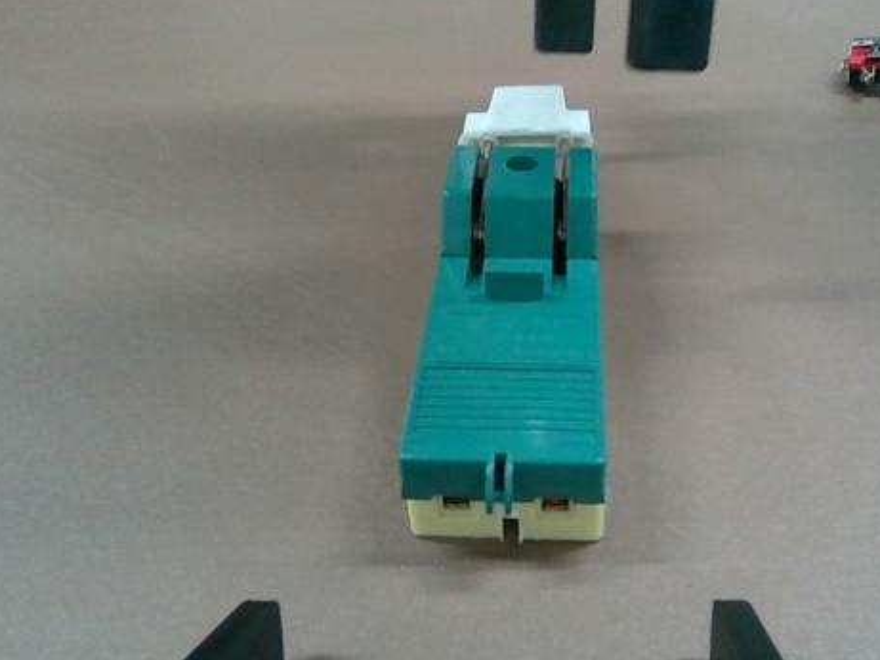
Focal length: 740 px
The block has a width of 42 millimetres.
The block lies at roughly 173 millimetres from the camera.
